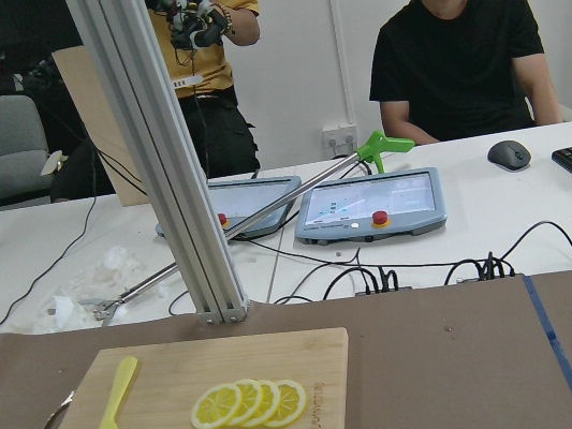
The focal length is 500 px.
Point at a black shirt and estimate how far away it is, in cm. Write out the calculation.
Pixel: (449, 67)
Edge pixels: (372, 70), (512, 70)
Size in the image = 512 - 372 = 140 px
Physical size ≈ 40.8 cm
Distance = focal length · physical size / size in the image = 500 · 40.8 / 140 = 145.7 cm
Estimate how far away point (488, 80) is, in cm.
145.3
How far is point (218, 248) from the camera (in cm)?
60.1
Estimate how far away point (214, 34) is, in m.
1.150
